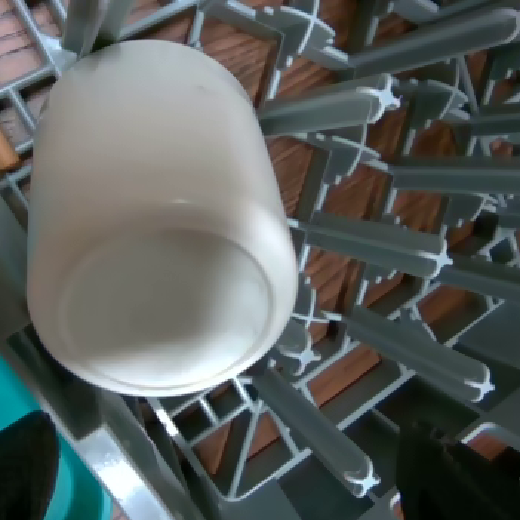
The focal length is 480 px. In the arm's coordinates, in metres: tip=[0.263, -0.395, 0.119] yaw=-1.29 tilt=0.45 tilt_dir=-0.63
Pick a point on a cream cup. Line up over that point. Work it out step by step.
Cream cup: pixel (154, 222)
Spot straight below the gripper: (126, 297)
Gap right in the picture ~ -0.012 m (measured in the arm's xy plane; from this camera angle, the point appears right of the landing spot)
Gap up in the picture ~ 0.043 m
Picture right, in the arm's axes = (cos(yaw), sin(yaw)) = (cos(-1.29), sin(-1.29)) = (0.277, -0.961)
Picture up, in the arm's axes = (-sin(yaw), cos(yaw)) = (0.961, 0.277)
Move = gap right * picture right + gap up * picture up = -0.012 * (0.277, -0.961) + 0.043 * (0.961, 0.277) = (0.038, 0.023) m
Target = tip + move = (0.263, -0.395) + (0.038, 0.023) = (0.301, -0.372) m
Distance to move = sqrt(0.038**2 + 0.023**2) = 0.044 m
Lined up to begin with (within 0.02 m)? 0.044 >= 0.02, so no
